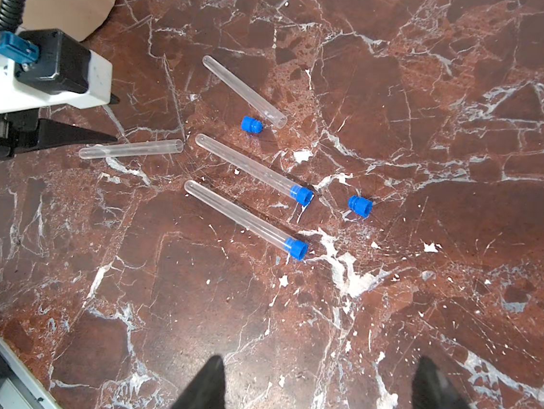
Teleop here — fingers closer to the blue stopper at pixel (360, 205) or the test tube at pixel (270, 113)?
The closer one is the blue stopper.

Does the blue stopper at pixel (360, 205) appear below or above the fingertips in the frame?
In the frame, the blue stopper at pixel (360, 205) is above the fingertips.

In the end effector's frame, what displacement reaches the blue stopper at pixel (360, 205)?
It's 4.0 cm right, 6.8 cm down and 20.9 cm forward in the gripper's frame.

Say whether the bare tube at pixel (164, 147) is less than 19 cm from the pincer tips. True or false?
False

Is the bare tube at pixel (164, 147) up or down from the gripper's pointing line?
In gripper coordinates, pointing straight at the bare tube at pixel (164, 147) requires the gripper to move down.

